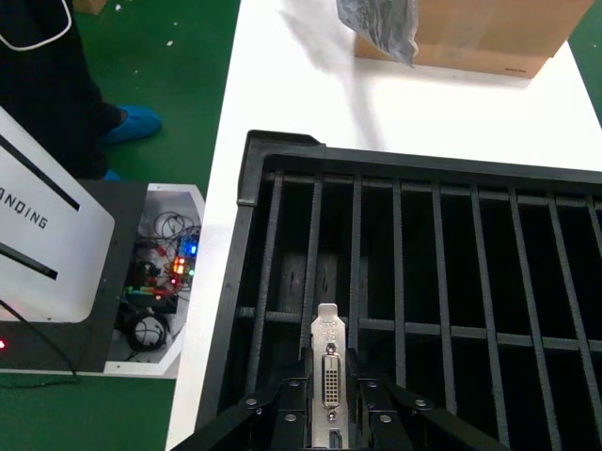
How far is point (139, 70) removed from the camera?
1611 millimetres

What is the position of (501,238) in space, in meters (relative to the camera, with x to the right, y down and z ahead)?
(0.202, 0.011, 0.372)

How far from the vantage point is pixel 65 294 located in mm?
797

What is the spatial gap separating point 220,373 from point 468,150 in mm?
470

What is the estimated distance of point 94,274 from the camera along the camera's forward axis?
0.91m

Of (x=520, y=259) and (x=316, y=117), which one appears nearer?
(x=520, y=259)

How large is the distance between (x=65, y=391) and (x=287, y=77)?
111.8 centimetres

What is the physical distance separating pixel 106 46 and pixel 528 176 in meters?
1.90

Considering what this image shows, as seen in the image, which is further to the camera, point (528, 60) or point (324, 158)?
point (528, 60)

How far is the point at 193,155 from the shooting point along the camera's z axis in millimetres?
1430

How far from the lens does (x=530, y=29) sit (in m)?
0.53

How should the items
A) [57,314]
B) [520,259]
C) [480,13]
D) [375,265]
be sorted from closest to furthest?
[520,259] → [375,265] → [480,13] → [57,314]

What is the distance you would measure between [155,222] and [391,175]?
0.95m

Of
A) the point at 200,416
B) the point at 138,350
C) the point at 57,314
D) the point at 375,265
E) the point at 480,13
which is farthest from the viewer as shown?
the point at 138,350

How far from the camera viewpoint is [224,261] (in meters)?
0.47

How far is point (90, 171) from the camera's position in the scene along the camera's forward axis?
1.24 m

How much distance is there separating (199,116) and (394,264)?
1368mm

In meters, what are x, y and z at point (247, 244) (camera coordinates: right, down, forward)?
(-0.047, 0.015, 0.315)

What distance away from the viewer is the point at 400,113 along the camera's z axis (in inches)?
22.57

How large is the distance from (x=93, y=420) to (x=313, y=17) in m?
1.20

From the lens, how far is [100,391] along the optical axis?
1.09 metres

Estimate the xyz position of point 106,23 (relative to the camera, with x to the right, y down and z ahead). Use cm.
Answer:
(-94.0, -98.1, 174.3)
